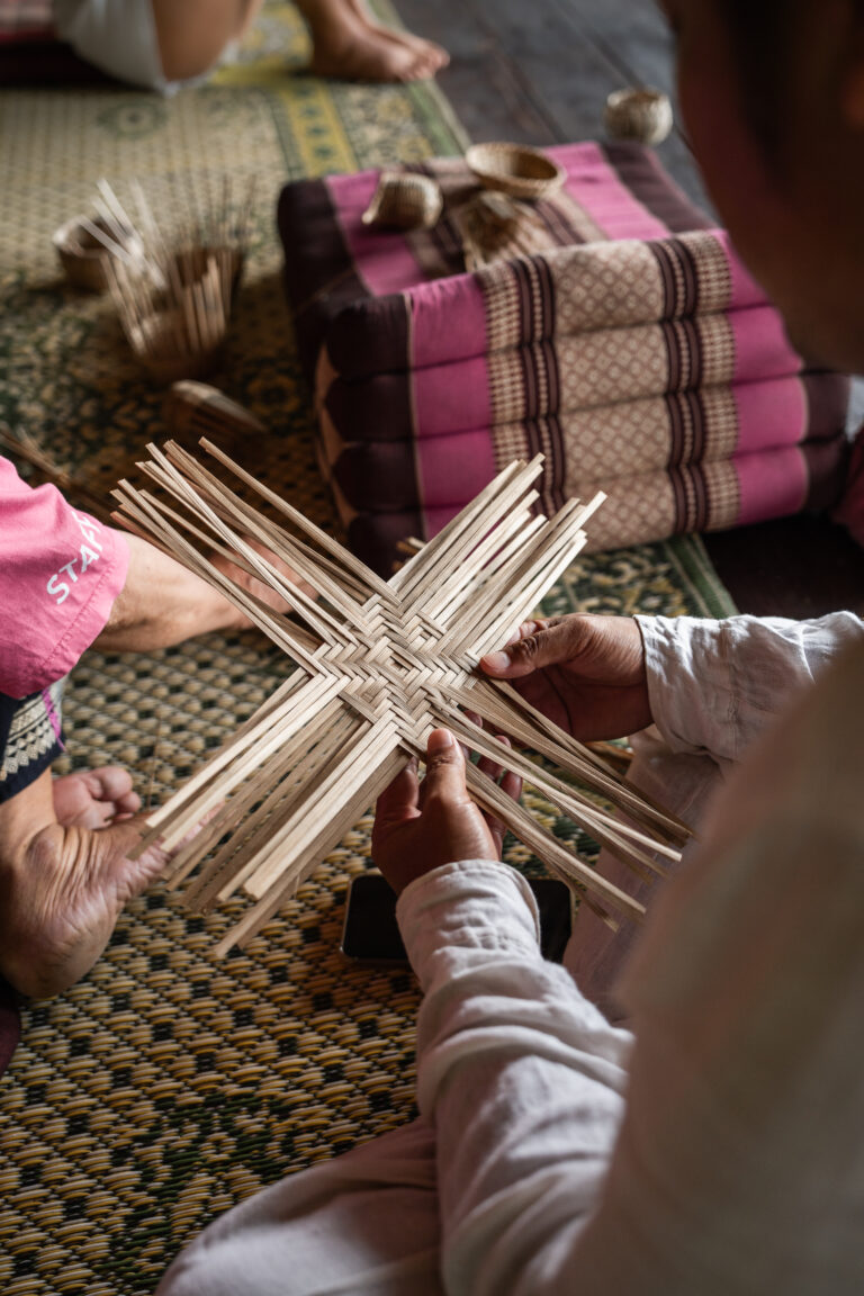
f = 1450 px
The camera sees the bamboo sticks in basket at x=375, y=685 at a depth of 800 mm.
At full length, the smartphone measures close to 148 mm.
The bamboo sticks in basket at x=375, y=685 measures 315 mm across.
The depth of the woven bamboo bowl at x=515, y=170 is 1381 mm.
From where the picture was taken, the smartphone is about 938 mm away.
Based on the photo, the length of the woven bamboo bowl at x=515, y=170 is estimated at 95 mm.
